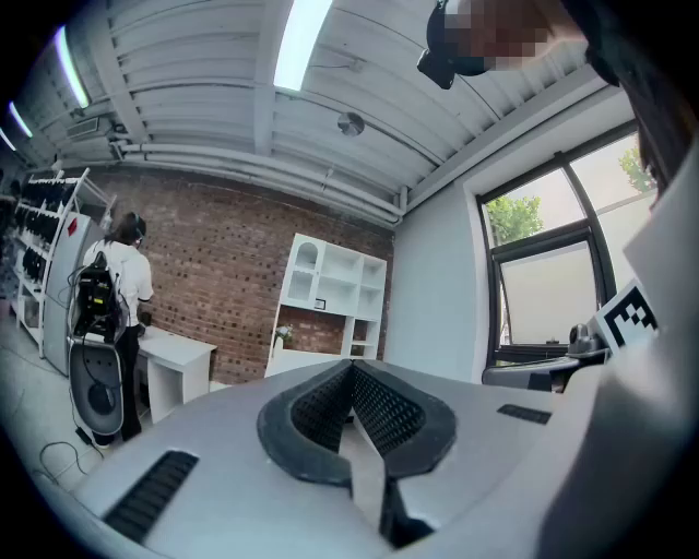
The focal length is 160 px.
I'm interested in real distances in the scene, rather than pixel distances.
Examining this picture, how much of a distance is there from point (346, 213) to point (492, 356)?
84.63 inches

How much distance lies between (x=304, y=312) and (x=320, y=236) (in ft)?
2.847

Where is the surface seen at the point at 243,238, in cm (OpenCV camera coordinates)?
(-109.8, -40.3, 148.0)

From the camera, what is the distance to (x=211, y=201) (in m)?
1.374

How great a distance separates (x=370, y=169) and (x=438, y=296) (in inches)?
62.47

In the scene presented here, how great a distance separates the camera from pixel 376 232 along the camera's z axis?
2.170 metres

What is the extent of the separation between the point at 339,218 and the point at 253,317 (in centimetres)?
146.3

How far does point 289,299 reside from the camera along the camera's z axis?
1291 millimetres

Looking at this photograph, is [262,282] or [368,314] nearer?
[262,282]

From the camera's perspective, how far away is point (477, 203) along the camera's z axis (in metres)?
1.395

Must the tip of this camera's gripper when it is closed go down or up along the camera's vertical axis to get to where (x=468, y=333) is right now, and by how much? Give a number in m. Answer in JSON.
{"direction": "down", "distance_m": 0.377}

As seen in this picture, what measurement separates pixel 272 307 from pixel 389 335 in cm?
136.5

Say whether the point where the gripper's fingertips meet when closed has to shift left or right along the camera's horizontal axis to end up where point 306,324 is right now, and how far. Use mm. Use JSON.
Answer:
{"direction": "left", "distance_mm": 459}

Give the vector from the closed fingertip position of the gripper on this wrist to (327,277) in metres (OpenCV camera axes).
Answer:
(-0.226, -0.056, 1.378)

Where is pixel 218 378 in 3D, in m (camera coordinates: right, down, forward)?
(-1.242, 0.945, 1.163)

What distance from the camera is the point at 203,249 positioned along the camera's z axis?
1.296 meters

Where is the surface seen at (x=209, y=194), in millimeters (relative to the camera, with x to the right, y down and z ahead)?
(-1559, -918, 1367)

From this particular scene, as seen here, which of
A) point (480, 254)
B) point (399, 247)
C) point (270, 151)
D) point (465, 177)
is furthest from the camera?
point (399, 247)

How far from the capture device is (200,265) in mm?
1266

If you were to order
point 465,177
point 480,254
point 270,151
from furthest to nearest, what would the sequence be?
point 270,151 > point 465,177 > point 480,254

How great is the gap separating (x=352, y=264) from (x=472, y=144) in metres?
1.764

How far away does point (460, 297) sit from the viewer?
122.3 centimetres

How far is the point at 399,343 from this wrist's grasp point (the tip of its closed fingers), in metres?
1.854

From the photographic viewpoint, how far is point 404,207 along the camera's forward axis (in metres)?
1.820

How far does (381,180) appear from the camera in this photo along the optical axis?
1861 mm

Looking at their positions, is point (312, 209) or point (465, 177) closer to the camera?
point (465, 177)
